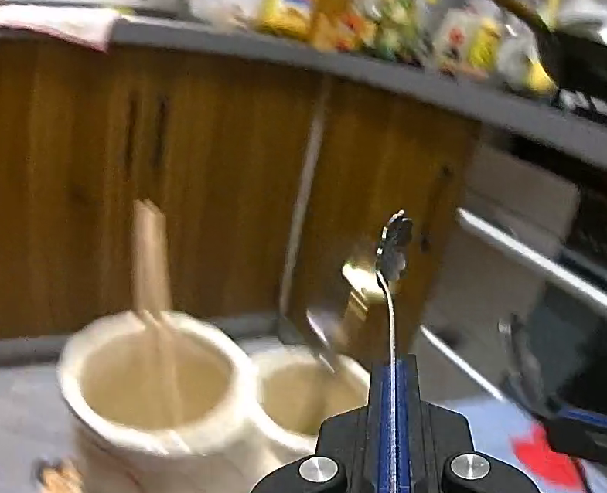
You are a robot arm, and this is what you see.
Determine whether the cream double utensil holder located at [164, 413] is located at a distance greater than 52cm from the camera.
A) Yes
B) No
B
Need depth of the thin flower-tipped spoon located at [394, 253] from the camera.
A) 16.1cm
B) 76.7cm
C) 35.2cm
A
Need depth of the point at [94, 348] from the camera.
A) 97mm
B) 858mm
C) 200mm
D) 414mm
C
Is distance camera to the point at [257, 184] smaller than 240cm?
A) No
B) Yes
B
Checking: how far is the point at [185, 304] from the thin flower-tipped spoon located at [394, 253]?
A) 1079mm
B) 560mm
A
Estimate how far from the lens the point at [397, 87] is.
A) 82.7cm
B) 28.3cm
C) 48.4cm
A
